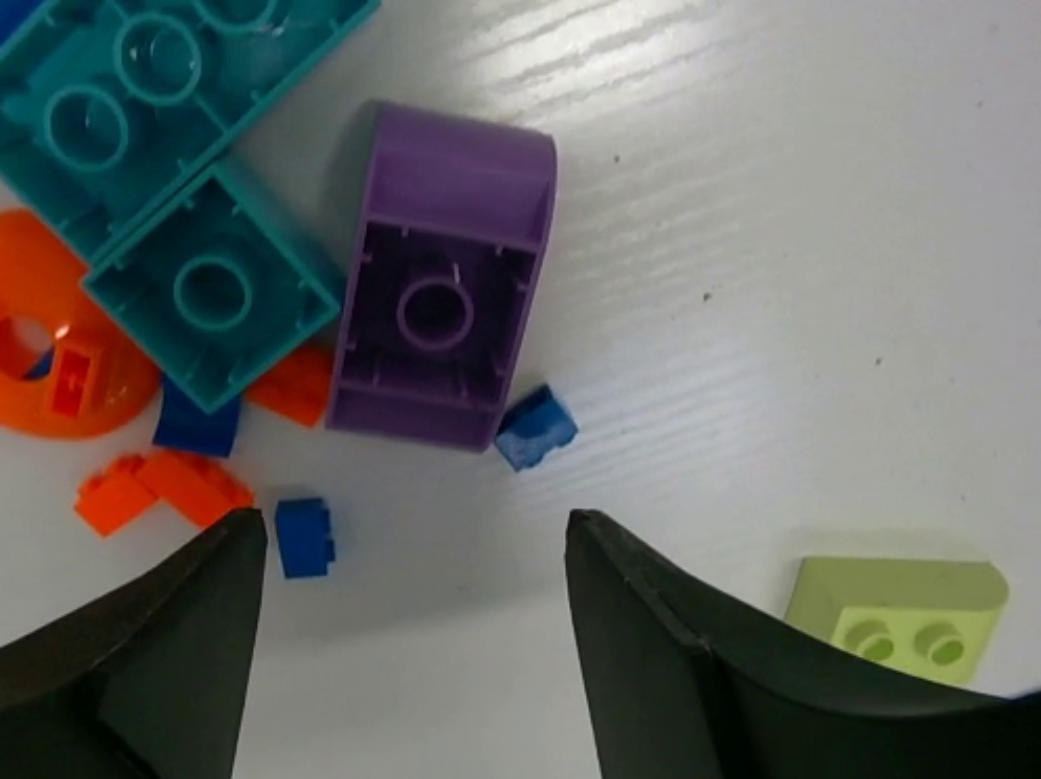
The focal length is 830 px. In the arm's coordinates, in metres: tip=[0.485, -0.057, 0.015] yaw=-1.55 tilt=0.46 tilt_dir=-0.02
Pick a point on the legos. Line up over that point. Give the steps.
Legos: pixel (172, 88)
Spot straight below the gripper: (410, 447)
Offset right in the image ≈ -0.036 m
Offset up in the image ≈ 0.074 m
Image right, in the arm's axes = (cos(yaw), sin(yaw)) = (cos(-1.55), sin(-1.55)) = (0.021, -1.000)
Image up, in the arm's axes = (-sin(yaw), cos(yaw)) = (1.000, 0.021)
Move = offset right × image right + offset up × image up = -0.036 × (0.021, -1.000) + 0.074 × (1.000, 0.021) = (0.073, 0.038) m
Goal = tip + move = (0.485, -0.057) + (0.073, 0.038) = (0.558, -0.019) m
Distance to move = √(0.073² + 0.038²) = 0.082 m
Already lined up (within 0.02 m)? 0.082 ≥ 0.02, so no
